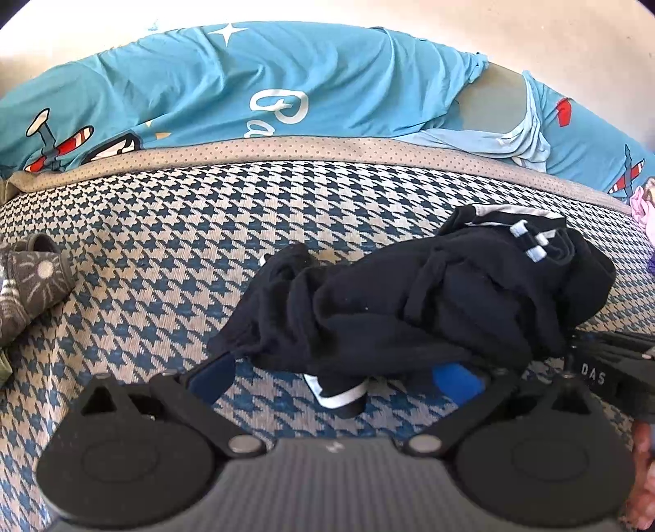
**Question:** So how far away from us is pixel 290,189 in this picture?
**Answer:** It's about 30.1 centimeters away.

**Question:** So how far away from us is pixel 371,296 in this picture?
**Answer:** It's about 15.4 centimeters away.

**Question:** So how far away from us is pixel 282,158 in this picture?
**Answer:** It's about 34.1 centimeters away.

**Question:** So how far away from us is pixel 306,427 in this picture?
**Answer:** It's about 16.6 centimeters away.

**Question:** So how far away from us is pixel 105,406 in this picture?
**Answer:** It's about 6.9 centimeters away.

